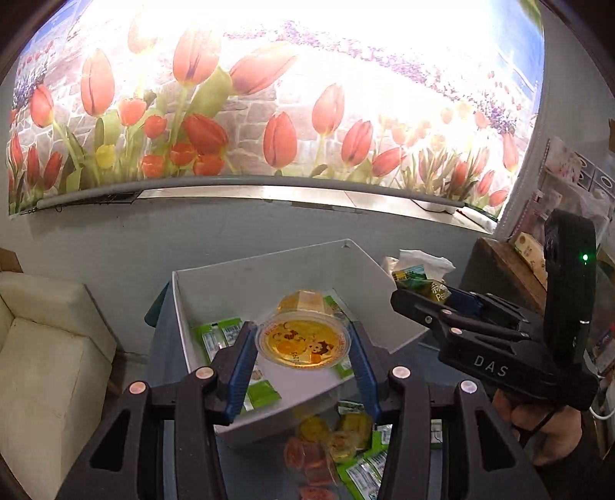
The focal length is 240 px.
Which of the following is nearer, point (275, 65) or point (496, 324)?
point (496, 324)

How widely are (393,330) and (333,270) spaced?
0.15m

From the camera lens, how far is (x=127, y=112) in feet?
0.83

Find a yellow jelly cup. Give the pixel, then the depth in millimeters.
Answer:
(303,339), 109 millimeters

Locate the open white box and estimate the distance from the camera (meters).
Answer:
(215, 281), 0.313 meters

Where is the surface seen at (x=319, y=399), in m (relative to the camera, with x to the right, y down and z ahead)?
(0.016, 0.133, 0.209)

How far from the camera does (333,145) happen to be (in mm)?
394

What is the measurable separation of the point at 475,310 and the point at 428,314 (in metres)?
0.07

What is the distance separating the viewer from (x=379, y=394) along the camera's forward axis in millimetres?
67

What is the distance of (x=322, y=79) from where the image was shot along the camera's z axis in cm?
30.3

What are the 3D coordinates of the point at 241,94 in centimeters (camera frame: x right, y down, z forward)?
(-9.9, -27.6, 29.6)

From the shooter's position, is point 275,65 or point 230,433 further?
point 275,65

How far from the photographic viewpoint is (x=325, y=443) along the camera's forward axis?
22.5 centimetres

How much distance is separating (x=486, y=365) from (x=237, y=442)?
254mm

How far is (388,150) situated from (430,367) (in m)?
0.42

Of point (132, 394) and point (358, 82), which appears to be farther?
point (358, 82)

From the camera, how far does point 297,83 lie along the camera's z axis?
0.992 feet

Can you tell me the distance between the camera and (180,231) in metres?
0.46

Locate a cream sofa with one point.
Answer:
[46, 346]

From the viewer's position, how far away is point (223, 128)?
12.92 inches
